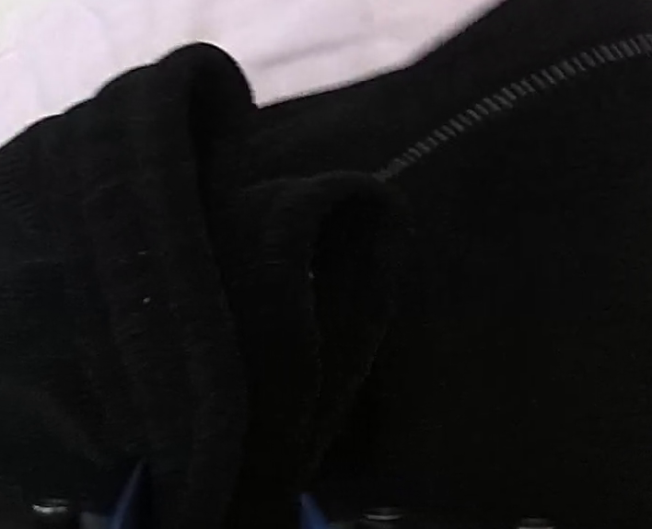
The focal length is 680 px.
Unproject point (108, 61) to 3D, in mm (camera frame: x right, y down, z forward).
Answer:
(-109, -107, 331)

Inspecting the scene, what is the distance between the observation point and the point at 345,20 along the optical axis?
257 millimetres

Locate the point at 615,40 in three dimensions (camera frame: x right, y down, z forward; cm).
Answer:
(7.0, -5.3, 14.7)

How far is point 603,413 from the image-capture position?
5.35 inches

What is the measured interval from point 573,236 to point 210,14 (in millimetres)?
217

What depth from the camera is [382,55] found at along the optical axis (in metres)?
0.243

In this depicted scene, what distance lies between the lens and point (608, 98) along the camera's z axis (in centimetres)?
14.6

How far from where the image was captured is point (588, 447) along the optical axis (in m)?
0.136

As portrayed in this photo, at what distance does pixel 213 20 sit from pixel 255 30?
0.030 m

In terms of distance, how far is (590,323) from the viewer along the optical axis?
5.54 inches

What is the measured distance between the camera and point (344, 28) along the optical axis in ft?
0.841

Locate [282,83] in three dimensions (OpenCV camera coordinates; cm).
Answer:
(-1.6, -7.2, 26.4)

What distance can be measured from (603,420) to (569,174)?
0.054m

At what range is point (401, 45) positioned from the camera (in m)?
0.240

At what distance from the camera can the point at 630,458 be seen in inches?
5.15

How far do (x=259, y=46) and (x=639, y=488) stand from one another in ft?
0.728
